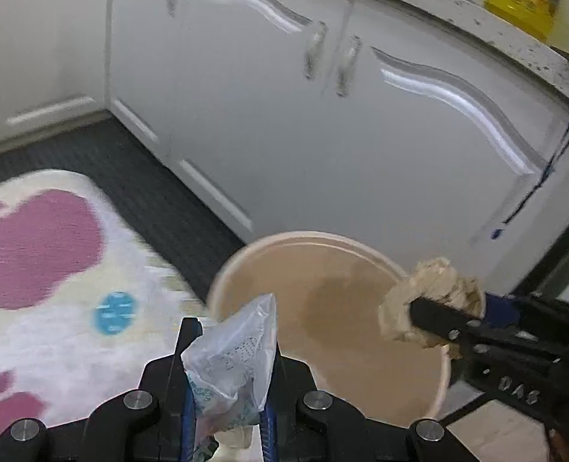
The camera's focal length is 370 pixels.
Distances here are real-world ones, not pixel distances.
distance the spot at 118,187 and the spot at 11,225
A rough figure will do.
about 836 mm
If you stretched a string from the spot at 85,189 straight to the spot at 199,249, how long would it be? A rough figure will do.
about 641 mm
The spot at 85,189 is how far from the camera? A rough figure will do.
about 309 mm
Kindly provide the distance between the spot at 112,138 and the spot at 36,242. A rough figure will do.
about 1090 mm
The spot at 11,225 is how far from the camera? A rough figure will do.
about 250 mm
distance from camera to the spot at 118,187? A rough figure will do.
about 1031 mm
Does the spot at 417,56 lie farther from the camera than the spot at 112,138? Return a boolean.
false
More than 500 mm between the camera and the spot at 36,242? Return a boolean.
false
